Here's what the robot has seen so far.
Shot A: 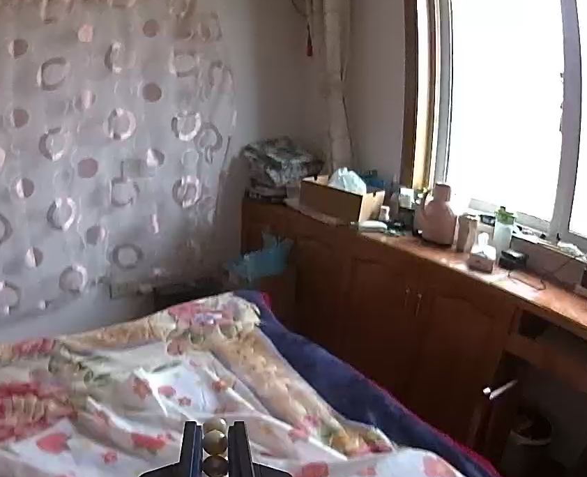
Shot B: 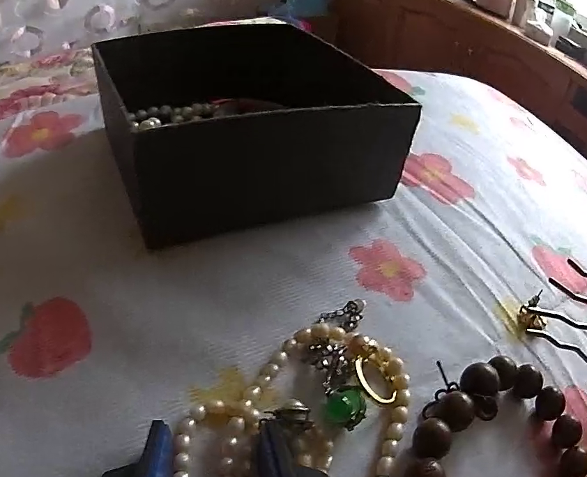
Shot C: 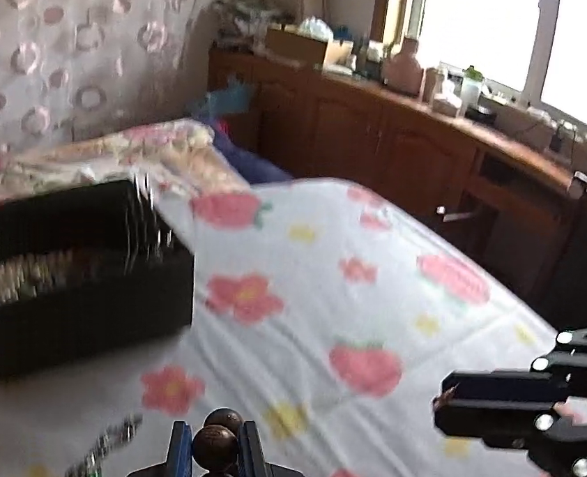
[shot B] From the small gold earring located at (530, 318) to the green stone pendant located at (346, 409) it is 4.4 inches.
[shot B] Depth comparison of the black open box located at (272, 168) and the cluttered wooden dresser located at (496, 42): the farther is the cluttered wooden dresser.
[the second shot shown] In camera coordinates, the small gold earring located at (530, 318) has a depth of 7.0 inches.
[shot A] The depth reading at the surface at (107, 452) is 28.3 inches.
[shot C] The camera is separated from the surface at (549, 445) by 4.9 inches.
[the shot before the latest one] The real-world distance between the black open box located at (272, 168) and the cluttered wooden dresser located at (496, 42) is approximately 56.2 inches.
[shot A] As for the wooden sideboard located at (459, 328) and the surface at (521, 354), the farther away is the wooden sideboard located at (459, 328).
